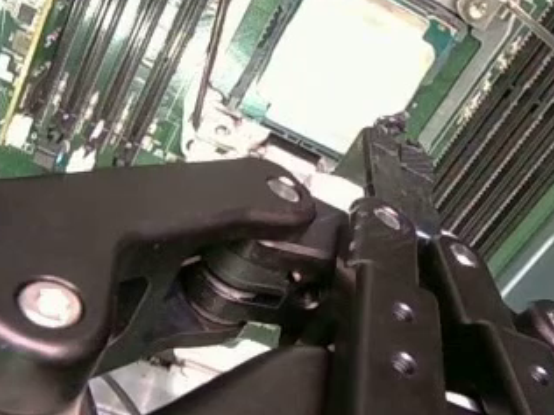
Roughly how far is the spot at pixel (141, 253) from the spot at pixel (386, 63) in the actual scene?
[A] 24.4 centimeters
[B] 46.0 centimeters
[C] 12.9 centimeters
C
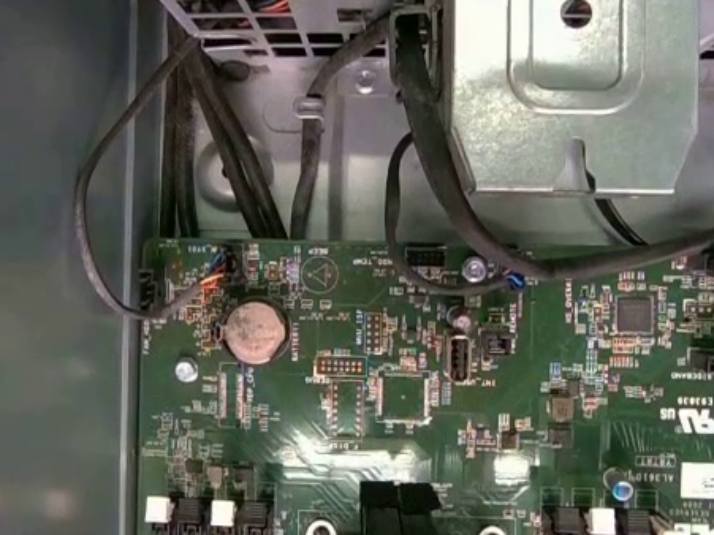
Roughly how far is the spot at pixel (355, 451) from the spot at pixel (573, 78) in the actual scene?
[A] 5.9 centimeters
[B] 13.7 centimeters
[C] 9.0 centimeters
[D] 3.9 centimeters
B
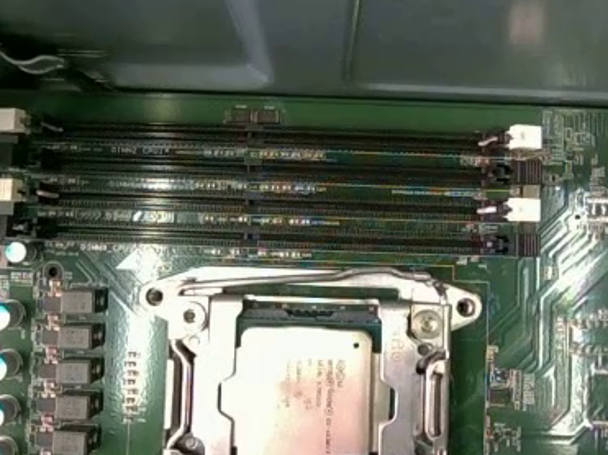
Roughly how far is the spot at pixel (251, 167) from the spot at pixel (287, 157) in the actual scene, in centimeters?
1.1 centimeters
